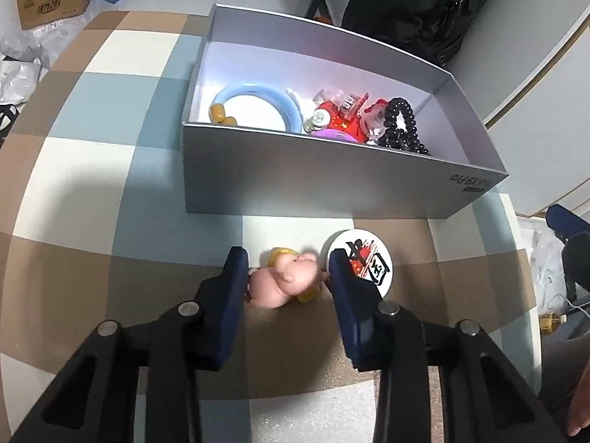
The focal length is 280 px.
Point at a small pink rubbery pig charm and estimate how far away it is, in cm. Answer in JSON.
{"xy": [290, 275], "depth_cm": 10.9}
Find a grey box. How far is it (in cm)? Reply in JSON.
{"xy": [238, 169], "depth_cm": 10.3}
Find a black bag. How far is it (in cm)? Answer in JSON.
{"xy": [417, 2], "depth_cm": 33.3}
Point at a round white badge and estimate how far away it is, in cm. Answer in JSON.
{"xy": [370, 260], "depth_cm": 13.9}
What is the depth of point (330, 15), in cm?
111.5
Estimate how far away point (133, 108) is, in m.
0.15
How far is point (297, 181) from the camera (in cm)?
11.4
